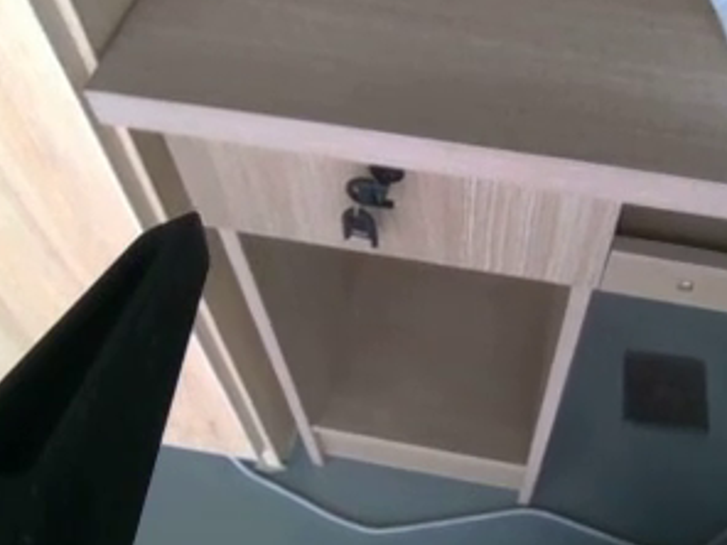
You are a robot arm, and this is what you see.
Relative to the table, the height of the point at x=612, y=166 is 0 centimetres.
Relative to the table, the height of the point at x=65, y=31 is 2 centimetres.
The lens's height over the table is 34 centimetres.
